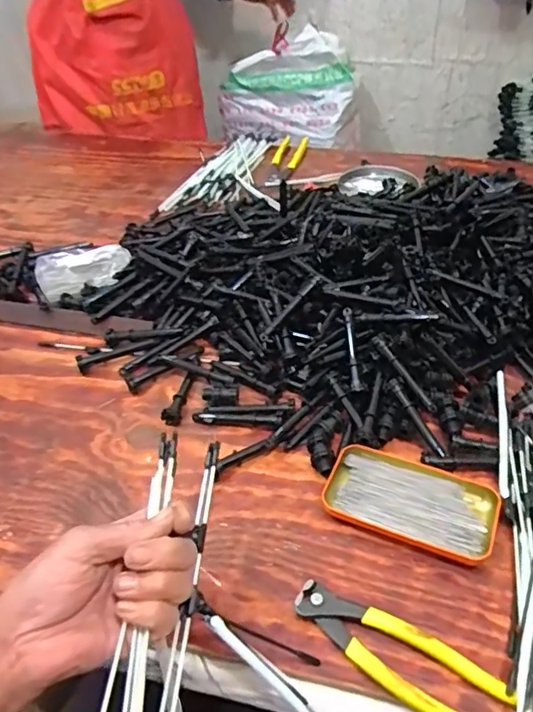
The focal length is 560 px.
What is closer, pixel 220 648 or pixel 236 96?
pixel 220 648

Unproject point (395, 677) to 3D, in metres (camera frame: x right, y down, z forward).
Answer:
(0.092, 0.228, 0.398)

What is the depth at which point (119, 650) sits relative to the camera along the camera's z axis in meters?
0.35

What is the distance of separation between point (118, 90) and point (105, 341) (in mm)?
796

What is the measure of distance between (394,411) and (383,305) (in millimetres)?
129

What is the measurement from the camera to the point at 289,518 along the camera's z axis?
19.64 inches

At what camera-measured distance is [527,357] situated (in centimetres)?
61.0

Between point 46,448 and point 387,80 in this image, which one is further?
point 387,80

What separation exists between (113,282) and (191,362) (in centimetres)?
16.1

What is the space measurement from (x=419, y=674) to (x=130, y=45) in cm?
126.7

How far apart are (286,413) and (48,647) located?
1.002ft

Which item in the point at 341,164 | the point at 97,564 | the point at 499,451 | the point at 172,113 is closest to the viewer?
the point at 97,564

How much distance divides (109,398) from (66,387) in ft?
0.18

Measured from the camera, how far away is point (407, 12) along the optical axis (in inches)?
59.86

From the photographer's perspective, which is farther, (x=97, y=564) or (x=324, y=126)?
(x=324, y=126)

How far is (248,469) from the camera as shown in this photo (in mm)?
539

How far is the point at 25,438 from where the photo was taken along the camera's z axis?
0.58 metres

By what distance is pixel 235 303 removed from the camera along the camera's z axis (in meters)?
0.67

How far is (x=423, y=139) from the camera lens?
1698 mm

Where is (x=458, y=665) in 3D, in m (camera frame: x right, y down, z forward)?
(0.137, 0.220, 0.397)

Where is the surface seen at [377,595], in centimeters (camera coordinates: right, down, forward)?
(8.9, 19.1, 44.6)

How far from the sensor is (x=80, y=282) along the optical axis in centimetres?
70.7

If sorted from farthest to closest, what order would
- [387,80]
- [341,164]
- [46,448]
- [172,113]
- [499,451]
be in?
[387,80], [172,113], [341,164], [46,448], [499,451]
